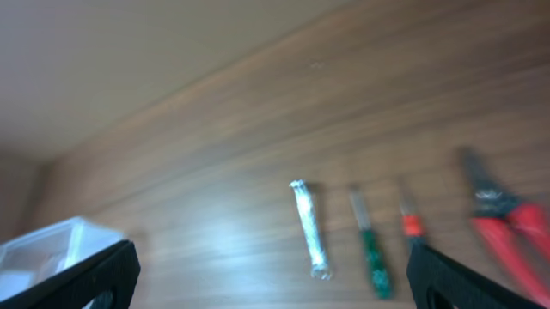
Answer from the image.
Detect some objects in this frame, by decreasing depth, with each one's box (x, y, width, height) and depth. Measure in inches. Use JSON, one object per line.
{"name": "clear plastic container", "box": [0, 217, 125, 84], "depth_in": 25.7}
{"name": "silver metallic tube", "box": [290, 179, 42, 101], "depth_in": 13.6}
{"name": "red screwdriver", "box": [398, 179, 28, 72], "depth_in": 11.9}
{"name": "green screwdriver", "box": [350, 185, 42, 114], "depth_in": 11.7}
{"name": "red handled pliers", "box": [461, 148, 89, 160], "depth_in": 10.7}

